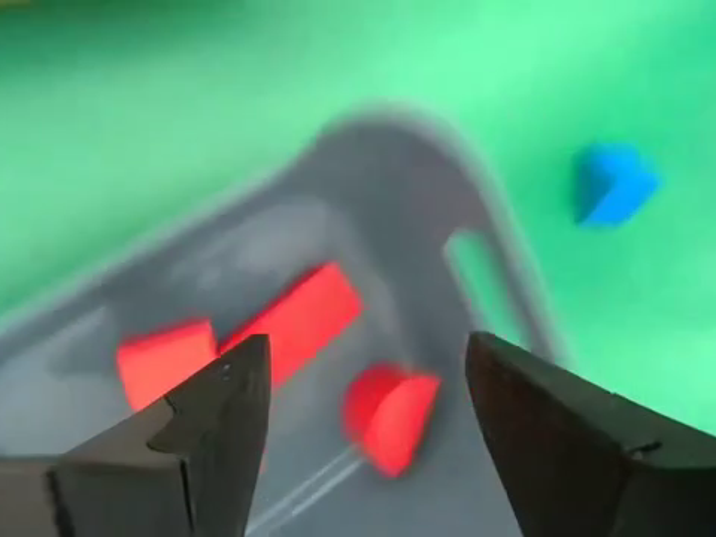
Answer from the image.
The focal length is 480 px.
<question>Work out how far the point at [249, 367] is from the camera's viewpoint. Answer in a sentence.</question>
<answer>The depth is 8.3cm.</answer>
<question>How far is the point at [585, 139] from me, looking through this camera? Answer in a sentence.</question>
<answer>The depth is 25.4cm.</answer>
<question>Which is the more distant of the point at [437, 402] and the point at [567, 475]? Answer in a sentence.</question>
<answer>The more distant is the point at [437, 402].</answer>
